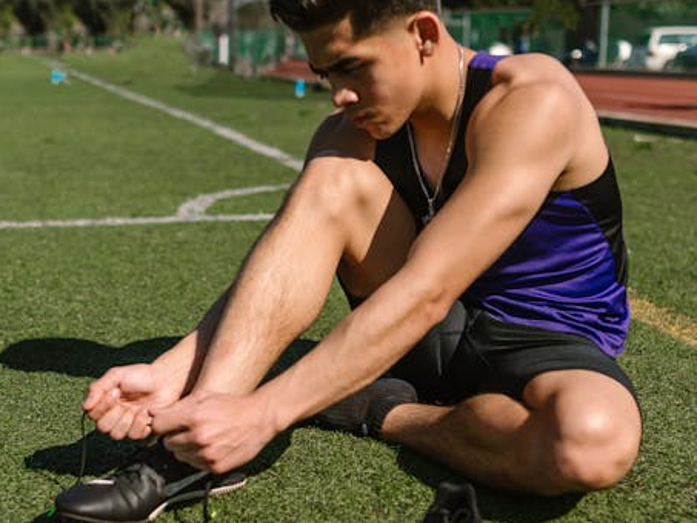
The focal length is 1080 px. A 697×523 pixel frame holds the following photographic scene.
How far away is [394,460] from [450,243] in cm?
75

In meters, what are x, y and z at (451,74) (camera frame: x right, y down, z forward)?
(0.26, -0.48, 2.77)

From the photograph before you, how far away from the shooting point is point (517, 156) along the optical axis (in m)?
2.46

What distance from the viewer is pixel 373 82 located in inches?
103

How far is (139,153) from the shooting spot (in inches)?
397

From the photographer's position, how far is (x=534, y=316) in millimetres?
2826

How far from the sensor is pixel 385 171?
2.97 metres

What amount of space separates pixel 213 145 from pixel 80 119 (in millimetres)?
4259

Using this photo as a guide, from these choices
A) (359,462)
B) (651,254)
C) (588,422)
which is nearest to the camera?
(588,422)

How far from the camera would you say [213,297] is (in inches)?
182

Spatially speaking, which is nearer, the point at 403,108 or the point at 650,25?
the point at 403,108

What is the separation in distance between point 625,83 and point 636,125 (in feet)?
42.2

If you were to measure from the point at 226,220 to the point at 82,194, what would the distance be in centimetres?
155

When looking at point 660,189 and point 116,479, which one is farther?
point 660,189

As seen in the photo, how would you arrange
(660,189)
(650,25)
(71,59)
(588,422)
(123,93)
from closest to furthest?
(588,422) < (660,189) < (123,93) < (650,25) < (71,59)

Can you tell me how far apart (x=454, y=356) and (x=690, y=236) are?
3.43 meters

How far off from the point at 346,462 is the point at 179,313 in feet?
5.53

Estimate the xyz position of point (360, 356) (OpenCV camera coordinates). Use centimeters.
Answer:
(3, 21, 236)

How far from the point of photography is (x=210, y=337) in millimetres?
2855

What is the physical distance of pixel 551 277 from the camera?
2841 mm

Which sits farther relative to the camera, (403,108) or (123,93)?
(123,93)

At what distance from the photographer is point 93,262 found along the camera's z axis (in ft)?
17.3

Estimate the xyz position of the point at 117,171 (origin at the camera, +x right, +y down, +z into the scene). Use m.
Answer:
(-1.86, -0.73, 8.72)
